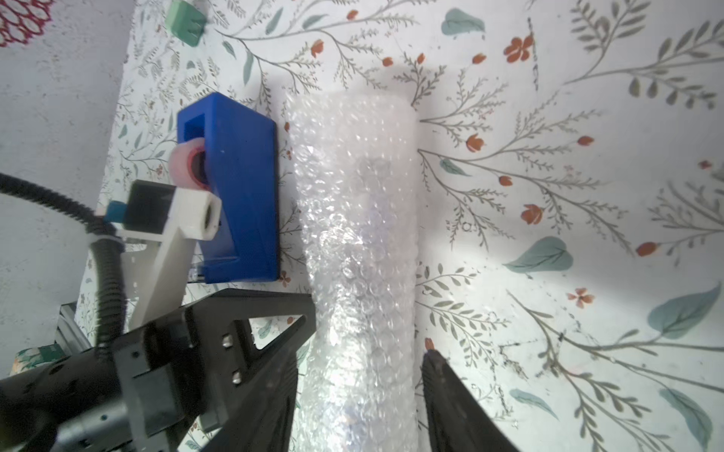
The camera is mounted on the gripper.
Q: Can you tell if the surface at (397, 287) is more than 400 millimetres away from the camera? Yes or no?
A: no
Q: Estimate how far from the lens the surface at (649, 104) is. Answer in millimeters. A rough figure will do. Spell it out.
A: one hundred thirty-five millimetres
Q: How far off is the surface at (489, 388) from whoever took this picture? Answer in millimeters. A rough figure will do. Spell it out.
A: one hundred sixty-one millimetres
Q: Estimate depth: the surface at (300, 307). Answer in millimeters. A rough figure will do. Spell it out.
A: one hundred seventy-six millimetres
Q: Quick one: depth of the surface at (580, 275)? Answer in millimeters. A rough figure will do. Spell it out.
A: one hundred forty-four millimetres
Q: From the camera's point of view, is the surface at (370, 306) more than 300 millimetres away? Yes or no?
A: no
